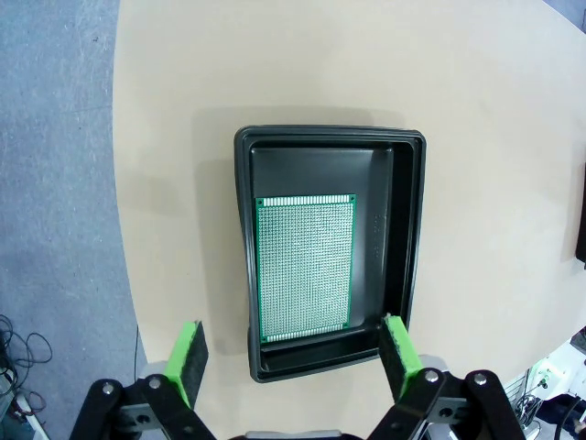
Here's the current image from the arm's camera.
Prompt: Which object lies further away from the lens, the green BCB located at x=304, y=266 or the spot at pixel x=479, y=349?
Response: The spot at pixel x=479, y=349 sits farther back.

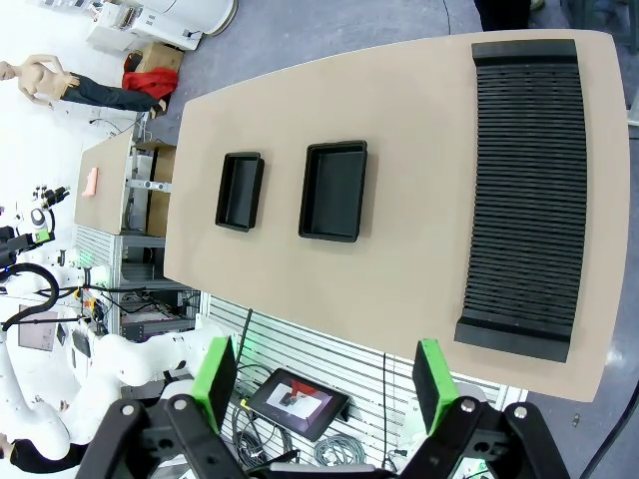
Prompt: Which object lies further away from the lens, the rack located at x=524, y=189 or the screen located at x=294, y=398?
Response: The screen sits farther back.

